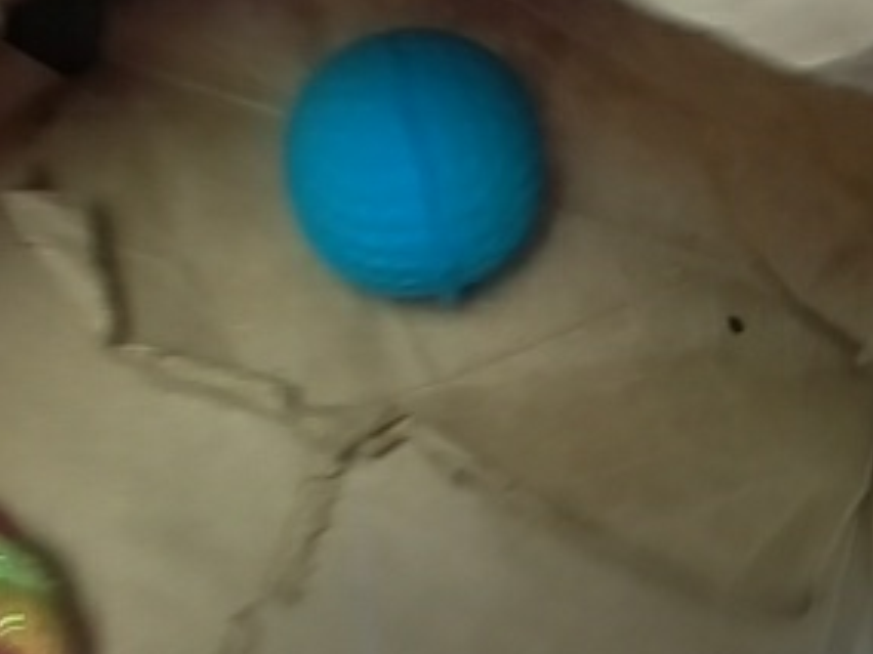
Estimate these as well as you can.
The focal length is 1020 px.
For a two-finger grasp, how wide is the blue ball at (413, 161) (centimetres)?
Answer:
Close to 3.8 cm.
